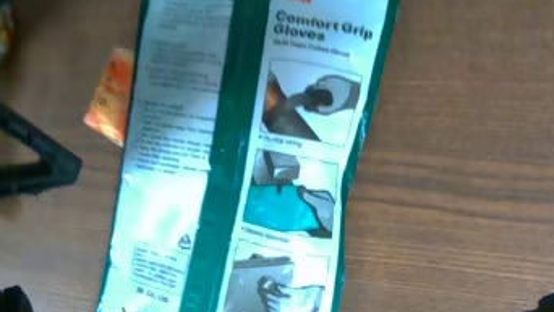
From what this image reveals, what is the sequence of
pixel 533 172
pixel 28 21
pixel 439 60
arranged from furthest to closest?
pixel 28 21, pixel 439 60, pixel 533 172

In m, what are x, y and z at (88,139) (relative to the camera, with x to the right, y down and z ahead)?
(-0.123, -0.011, 0.342)

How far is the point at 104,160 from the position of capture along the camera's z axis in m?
0.337

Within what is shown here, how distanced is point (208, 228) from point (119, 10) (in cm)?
16.5

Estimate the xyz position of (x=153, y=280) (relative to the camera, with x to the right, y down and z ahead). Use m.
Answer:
(-0.068, 0.068, 0.293)

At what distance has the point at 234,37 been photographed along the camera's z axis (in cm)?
28.0

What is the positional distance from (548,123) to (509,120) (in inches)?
0.71

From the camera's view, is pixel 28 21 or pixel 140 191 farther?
pixel 28 21

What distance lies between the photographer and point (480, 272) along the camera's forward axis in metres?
0.262

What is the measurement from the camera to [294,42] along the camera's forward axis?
269mm

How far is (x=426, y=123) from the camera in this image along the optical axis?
277 millimetres

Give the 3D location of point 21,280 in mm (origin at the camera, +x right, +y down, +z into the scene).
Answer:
(-166, 81, 345)

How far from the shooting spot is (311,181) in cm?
26.4

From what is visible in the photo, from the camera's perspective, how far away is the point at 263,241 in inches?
10.63

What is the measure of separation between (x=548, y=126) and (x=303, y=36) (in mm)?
130

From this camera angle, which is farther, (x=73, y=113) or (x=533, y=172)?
(x=73, y=113)

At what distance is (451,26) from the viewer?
279 millimetres

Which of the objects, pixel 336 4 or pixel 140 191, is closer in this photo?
pixel 336 4

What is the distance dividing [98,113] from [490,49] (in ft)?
0.731

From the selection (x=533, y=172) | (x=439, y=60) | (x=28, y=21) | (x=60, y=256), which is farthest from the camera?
(x=28, y=21)

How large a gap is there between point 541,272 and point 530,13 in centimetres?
13.0

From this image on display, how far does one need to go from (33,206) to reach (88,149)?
55 mm

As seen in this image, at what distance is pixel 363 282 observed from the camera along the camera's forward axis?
0.914 feet
